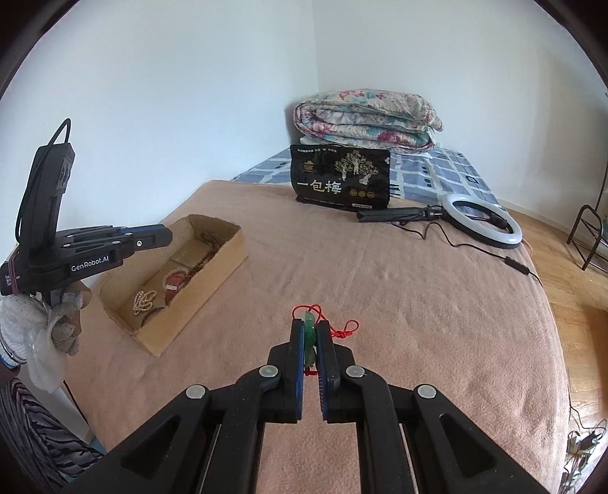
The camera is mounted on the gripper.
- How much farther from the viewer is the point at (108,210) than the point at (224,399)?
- Estimated 0.351 m.
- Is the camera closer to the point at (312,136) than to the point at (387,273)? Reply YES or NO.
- NO.
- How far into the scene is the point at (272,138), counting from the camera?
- The depth is 1.017 m.
